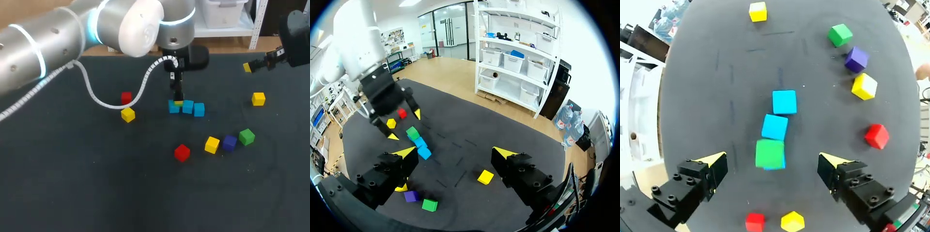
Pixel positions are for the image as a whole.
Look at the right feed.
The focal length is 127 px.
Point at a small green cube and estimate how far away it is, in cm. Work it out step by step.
Location: (770, 152)
Edge pixels: (755, 154), (784, 154)
Apparent size = 784 − 755 = 29 px
Physical size ≈ 3.1 cm
Distance from the camera = focal length × physical size ÷ apparent size = 127 × 3.1 ÷ 29 = 13.6 cm
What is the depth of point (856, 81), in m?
0.176
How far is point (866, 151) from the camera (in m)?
0.169
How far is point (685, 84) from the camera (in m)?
0.217
